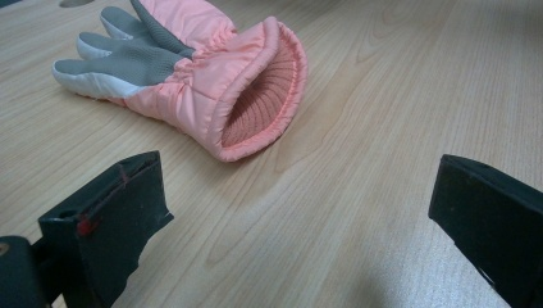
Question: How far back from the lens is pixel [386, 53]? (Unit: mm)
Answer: ~233 millimetres

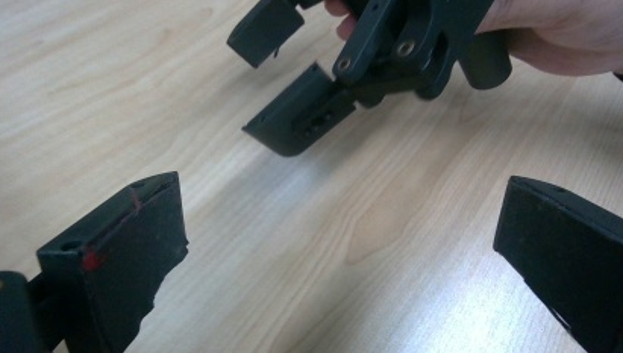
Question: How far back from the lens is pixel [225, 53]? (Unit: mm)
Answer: ~251 millimetres

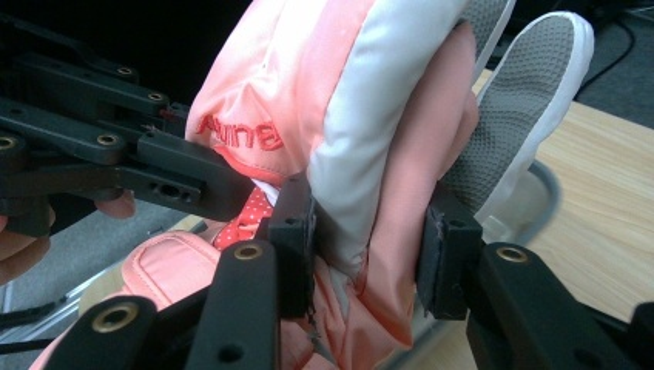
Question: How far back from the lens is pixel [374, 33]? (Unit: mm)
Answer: ~66 millimetres

